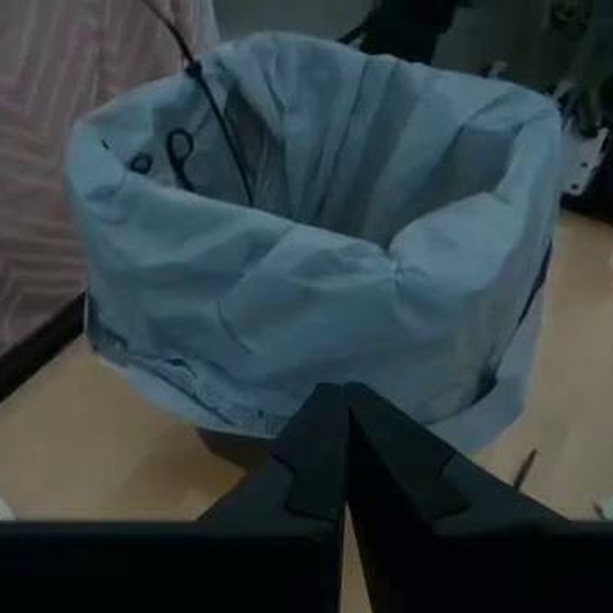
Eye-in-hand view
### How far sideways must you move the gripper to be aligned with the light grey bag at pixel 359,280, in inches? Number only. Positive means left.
-0.4

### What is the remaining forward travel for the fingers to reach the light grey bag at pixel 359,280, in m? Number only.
0.088

